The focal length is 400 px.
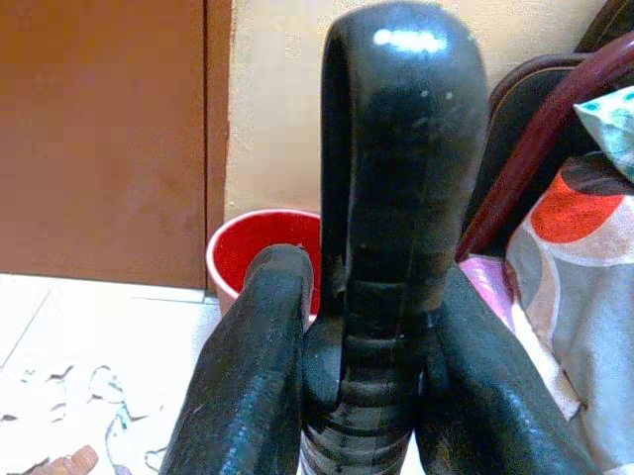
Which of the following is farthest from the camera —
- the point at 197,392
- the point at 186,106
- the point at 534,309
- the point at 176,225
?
the point at 176,225

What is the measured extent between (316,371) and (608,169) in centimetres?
57.1

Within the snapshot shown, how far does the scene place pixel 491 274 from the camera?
0.641 metres

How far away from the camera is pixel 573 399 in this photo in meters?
0.474

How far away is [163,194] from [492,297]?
2.000 ft

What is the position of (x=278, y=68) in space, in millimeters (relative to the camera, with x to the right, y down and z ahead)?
(-62, -250, 618)

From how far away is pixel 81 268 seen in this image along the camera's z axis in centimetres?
86.7

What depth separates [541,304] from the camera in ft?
1.797

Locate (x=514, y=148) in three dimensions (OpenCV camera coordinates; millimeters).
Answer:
(295, -121, 597)

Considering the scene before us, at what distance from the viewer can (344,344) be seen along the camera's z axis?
0.062m

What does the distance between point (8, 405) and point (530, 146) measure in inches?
36.56

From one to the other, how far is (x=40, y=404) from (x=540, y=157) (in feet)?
2.941

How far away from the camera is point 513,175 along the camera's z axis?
600mm

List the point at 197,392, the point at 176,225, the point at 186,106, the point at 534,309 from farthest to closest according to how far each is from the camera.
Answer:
the point at 176,225, the point at 186,106, the point at 534,309, the point at 197,392

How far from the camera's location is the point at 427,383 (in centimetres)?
6.5

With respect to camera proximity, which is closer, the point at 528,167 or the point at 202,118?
the point at 528,167

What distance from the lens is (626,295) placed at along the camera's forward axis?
433mm

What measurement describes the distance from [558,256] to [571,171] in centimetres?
11.6

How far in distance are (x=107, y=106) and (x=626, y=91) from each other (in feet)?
2.433

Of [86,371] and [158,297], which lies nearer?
[86,371]

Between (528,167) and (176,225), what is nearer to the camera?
(528,167)

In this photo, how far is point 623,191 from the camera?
472 mm

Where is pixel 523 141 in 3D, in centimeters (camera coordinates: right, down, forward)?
(30.0, -12.9, 58.0)
